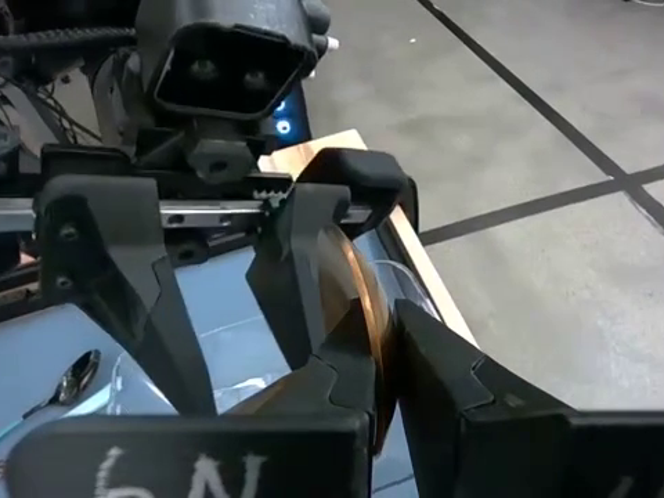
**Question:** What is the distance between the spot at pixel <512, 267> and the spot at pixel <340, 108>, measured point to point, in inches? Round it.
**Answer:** 51

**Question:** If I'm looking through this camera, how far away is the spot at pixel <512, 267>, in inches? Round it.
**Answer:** 59

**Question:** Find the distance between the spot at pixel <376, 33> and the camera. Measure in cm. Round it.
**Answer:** 289

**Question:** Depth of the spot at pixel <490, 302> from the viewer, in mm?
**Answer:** 1416

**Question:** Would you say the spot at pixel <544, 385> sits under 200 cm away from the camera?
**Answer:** yes

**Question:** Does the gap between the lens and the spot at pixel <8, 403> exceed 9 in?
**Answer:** yes

